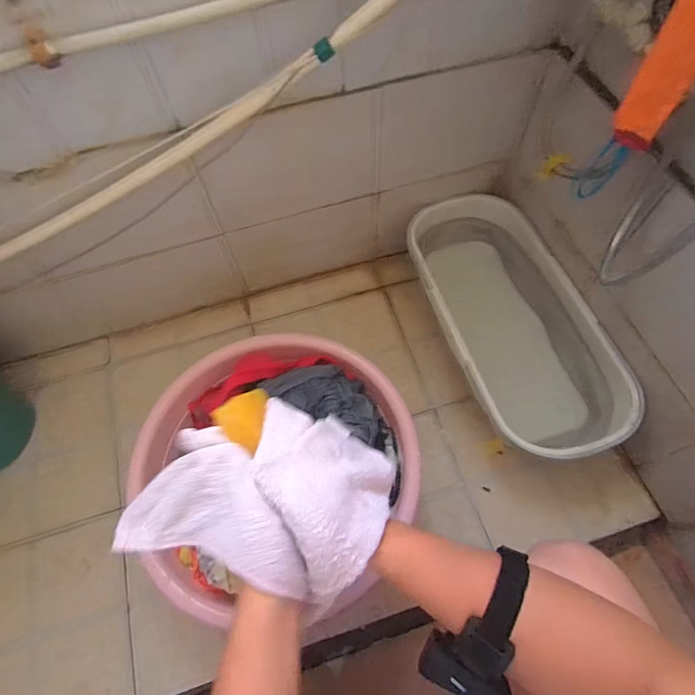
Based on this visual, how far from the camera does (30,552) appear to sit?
2.348 ft

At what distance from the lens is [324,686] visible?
2.188 ft

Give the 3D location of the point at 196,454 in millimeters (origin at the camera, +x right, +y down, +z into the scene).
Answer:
(-124, 89, 348)

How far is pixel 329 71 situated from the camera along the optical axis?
0.61 m

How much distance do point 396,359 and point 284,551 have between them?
56.9 centimetres

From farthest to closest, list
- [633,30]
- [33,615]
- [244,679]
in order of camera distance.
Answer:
[33,615]
[633,30]
[244,679]

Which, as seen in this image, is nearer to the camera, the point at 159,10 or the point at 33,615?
the point at 159,10

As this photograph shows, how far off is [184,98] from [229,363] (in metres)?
0.37

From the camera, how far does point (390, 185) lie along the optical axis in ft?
2.61

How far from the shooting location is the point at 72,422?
2.692 ft

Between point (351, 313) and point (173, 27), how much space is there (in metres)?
0.55

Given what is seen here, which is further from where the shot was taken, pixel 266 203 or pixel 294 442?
pixel 266 203

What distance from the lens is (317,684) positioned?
0.67 meters

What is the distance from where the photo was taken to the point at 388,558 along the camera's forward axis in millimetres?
321

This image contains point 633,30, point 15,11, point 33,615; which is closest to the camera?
point 15,11

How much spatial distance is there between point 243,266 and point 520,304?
0.56 m

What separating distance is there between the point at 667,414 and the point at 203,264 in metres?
0.85

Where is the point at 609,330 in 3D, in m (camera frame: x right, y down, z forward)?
(0.440, -0.028, 0.708)

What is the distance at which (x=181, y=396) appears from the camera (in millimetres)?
661

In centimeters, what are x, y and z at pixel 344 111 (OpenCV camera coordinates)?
(-0.5, -36.5, 66.9)

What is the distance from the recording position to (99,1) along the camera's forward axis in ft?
1.55

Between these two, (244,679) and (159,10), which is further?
(159,10)

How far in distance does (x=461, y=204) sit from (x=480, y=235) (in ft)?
0.24
